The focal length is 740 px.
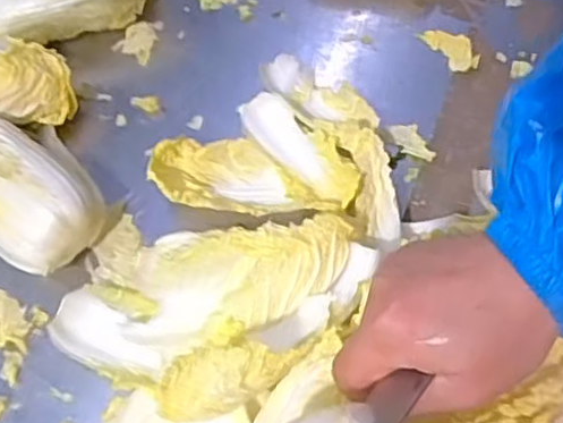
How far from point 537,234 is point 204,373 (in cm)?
17.8

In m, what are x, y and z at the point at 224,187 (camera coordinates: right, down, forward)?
(-0.041, -0.018, 0.542)

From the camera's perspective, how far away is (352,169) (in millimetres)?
496

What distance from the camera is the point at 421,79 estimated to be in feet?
1.836

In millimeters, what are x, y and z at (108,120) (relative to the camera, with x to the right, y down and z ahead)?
(-135, -71, 582)

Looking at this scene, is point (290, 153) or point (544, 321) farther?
point (290, 153)

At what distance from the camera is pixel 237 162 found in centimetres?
54.3

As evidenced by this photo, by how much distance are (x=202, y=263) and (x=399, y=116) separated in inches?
7.55

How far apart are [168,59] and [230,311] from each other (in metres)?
0.250

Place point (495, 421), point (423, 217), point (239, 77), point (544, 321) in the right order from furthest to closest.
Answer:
point (239, 77) → point (423, 217) → point (495, 421) → point (544, 321)

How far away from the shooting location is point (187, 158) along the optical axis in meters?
0.535

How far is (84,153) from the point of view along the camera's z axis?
574 mm

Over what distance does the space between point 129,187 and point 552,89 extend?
329mm

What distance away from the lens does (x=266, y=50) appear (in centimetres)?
59.2

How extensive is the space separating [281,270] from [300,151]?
129mm

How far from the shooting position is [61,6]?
56.7 cm

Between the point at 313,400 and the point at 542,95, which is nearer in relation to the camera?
the point at 542,95

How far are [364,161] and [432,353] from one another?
211 millimetres

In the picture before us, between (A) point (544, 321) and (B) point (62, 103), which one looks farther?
(B) point (62, 103)

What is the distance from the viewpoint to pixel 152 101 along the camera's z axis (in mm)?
581

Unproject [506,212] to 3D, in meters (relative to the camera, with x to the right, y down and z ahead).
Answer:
(0.103, 0.001, 0.333)

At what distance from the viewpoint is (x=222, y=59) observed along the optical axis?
0.591 meters

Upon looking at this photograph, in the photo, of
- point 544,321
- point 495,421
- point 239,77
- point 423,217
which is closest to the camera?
point 544,321
